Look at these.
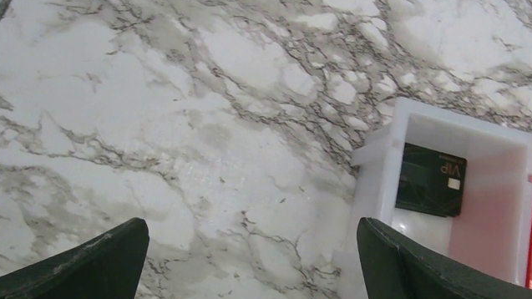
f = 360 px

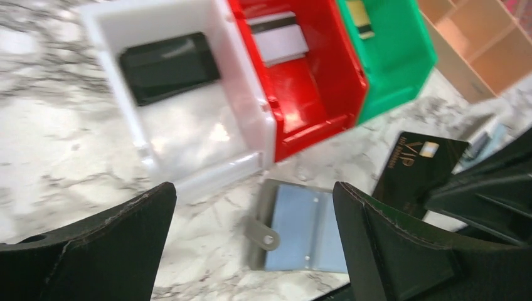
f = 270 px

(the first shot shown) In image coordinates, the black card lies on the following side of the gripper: right.
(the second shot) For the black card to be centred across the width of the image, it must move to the left.
